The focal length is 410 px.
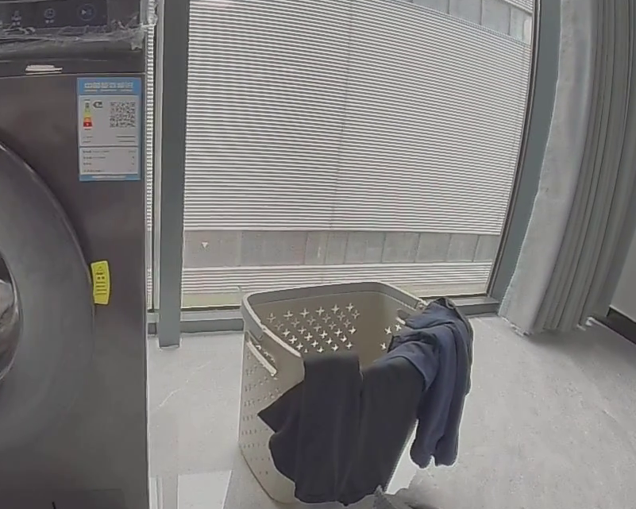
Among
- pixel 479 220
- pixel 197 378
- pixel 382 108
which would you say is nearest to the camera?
pixel 197 378

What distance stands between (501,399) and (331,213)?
2.614ft

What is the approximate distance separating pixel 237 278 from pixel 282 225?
23.2 cm

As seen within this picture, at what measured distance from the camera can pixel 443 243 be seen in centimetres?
174.2

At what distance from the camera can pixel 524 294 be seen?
167.8 cm

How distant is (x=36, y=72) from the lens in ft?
1.074

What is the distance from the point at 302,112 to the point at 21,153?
3.431 feet

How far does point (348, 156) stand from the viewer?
56.01 inches

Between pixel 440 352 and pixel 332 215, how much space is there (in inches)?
32.24

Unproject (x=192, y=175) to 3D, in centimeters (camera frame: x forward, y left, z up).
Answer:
(120.3, 36.5, 24.5)

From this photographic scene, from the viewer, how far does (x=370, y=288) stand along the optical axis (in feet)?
3.121

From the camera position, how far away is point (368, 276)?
1621mm

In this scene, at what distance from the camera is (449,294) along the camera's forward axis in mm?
1857

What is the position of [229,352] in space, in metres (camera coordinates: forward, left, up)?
(1.203, 0.255, -0.296)

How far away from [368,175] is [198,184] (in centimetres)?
59.5

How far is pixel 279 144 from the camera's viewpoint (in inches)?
51.17

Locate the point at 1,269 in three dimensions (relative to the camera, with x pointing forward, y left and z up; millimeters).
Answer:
(386, 362, -12)

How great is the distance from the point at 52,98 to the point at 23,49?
0.058 m

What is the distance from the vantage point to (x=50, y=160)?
1.182 feet

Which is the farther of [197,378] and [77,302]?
[197,378]

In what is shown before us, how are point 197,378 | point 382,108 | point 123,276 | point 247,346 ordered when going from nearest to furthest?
point 123,276, point 247,346, point 197,378, point 382,108

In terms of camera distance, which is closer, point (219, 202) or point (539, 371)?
point (219, 202)

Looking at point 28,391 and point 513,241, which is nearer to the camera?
point 28,391
